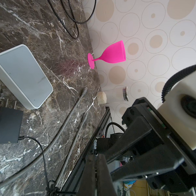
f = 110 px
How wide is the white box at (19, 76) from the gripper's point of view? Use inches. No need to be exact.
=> 3
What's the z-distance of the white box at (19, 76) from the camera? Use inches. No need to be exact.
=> 8
